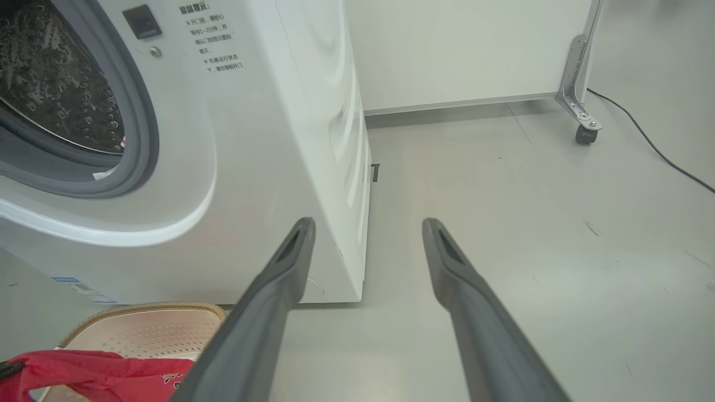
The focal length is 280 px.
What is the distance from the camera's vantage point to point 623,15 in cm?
129.2

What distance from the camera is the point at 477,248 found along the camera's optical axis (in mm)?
527

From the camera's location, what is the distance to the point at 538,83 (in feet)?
2.419

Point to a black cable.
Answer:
(664, 157)

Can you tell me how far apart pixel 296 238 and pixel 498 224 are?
56.0 centimetres

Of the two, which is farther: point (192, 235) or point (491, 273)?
point (491, 273)

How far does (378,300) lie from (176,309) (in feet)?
1.046

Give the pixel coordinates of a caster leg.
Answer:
[584, 134]

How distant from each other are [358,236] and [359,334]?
0.166 metres

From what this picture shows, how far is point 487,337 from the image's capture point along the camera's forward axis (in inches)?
2.48

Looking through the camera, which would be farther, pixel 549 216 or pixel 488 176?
pixel 488 176

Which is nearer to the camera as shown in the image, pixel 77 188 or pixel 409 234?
pixel 77 188

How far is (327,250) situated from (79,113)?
54.0 centimetres

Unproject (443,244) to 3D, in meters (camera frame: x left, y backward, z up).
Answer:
(-0.032, -0.095, -0.008)

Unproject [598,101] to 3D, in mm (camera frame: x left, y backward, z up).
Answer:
(-753, -800, 362)

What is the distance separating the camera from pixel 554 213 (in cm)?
54.9

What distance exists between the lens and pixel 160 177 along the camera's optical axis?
0.307m

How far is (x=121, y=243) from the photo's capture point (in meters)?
0.378

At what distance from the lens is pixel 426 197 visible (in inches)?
25.65
